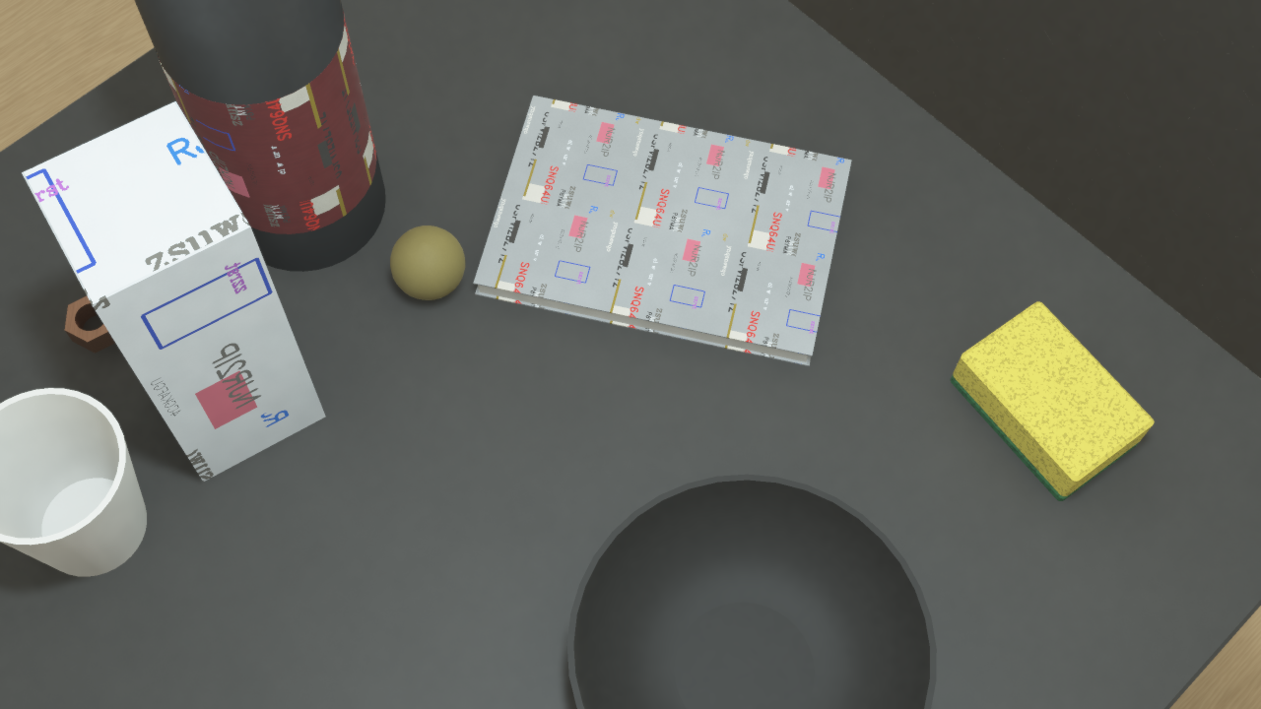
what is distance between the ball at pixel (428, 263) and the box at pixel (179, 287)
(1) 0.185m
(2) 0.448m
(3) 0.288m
(1)
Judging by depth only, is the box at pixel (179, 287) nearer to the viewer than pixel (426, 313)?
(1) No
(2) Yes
(2)
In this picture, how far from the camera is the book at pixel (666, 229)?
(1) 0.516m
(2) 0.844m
(2)
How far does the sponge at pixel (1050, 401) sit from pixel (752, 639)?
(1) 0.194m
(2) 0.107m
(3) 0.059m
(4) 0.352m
(1)
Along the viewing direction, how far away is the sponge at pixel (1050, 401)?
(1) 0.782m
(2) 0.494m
(1)
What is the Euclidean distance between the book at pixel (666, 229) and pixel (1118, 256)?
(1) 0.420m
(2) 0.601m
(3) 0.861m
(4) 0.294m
(2)
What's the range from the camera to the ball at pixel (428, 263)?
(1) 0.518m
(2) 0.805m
(2)
